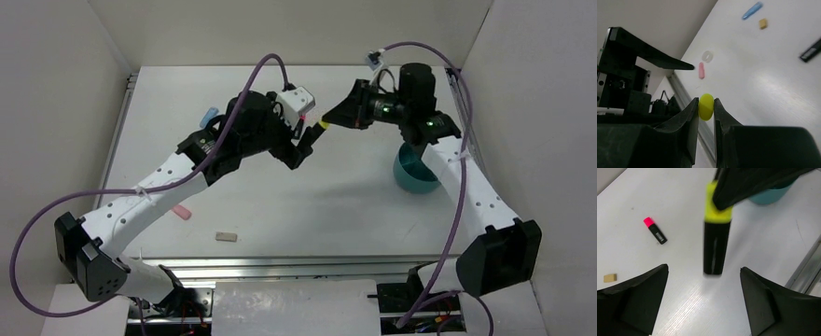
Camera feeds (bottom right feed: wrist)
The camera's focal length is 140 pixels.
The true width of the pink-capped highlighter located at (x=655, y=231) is 27 mm.
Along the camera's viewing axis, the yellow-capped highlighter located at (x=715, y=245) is 153 mm out.
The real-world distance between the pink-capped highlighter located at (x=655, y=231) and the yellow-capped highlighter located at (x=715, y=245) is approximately 347 mm.
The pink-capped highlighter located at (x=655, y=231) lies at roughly 443 mm from the camera.
